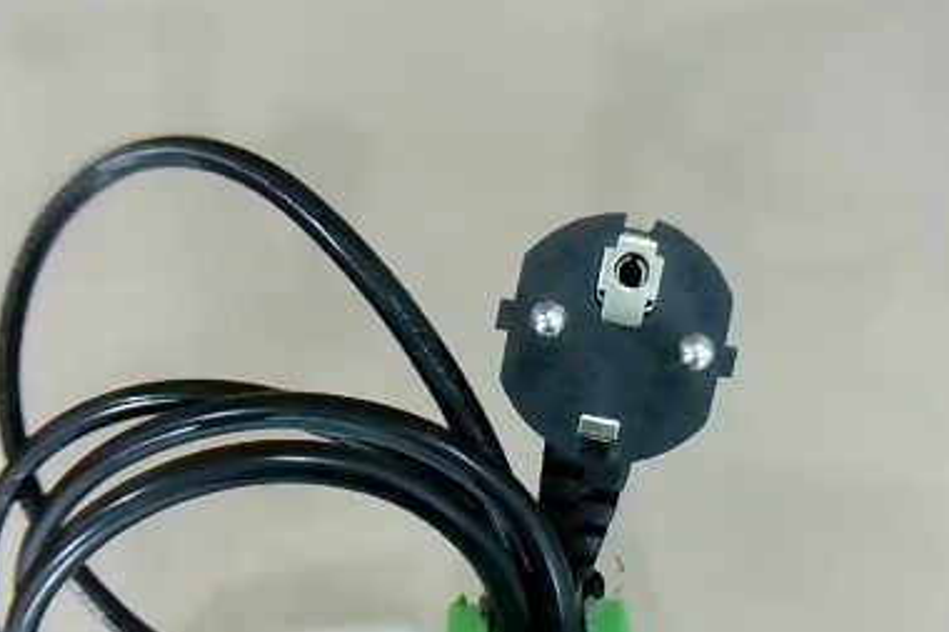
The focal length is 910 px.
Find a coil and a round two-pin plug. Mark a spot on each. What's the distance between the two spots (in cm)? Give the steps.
Coil: at (283, 465), depth: about 13.7 cm
Round two-pin plug: at (613, 328), depth: about 13.0 cm
Gap across the image: about 5.4 cm
Depth gap = 13.7 - 13.0 = 0.7 cm
Straight-line distance = sqrt(gap across the image^2 + depth gap^2) = sqrt(5.4^2 + 0.7^2) = 5.4 cm
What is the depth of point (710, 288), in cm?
12.8
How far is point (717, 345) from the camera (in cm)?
13.0
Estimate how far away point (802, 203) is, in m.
0.327
